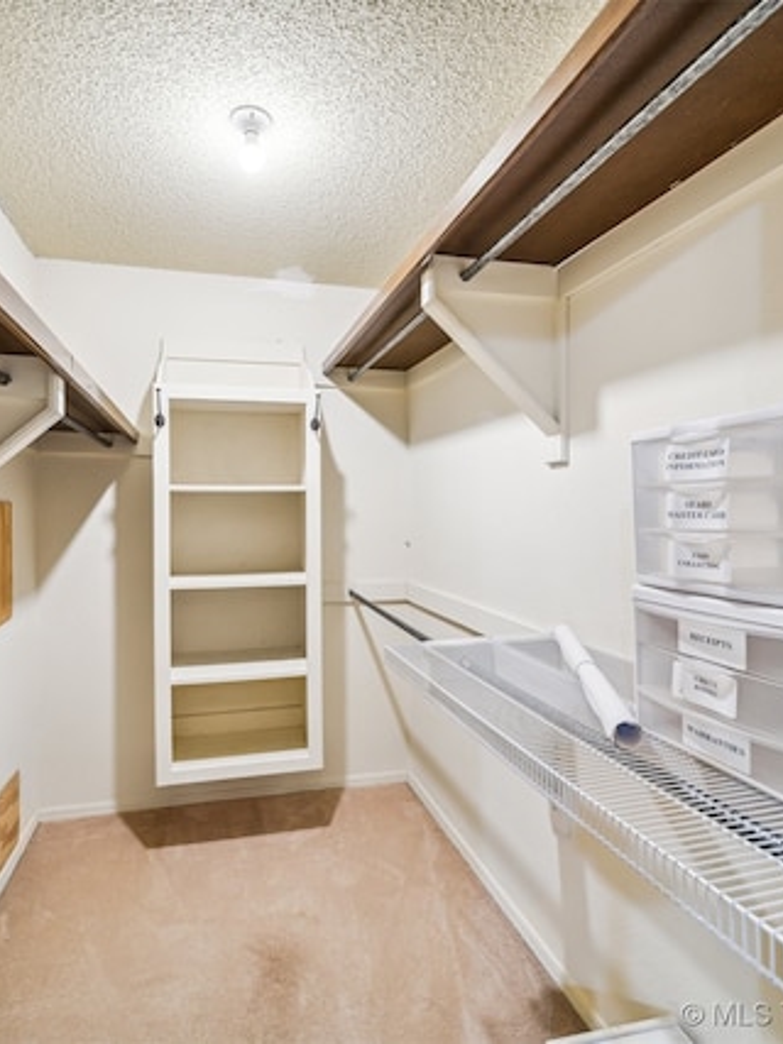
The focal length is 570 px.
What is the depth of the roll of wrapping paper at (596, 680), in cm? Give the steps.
Edges: (562, 625), (632, 746)
Real size ≈ 22.9 cm
Apparent size = √((632 − 562)² + (746 − 625)²) = 140 px
Distance from the camera = focal length × real size / apparent size = 570 × 22.9 / 140 = 93.2 cm
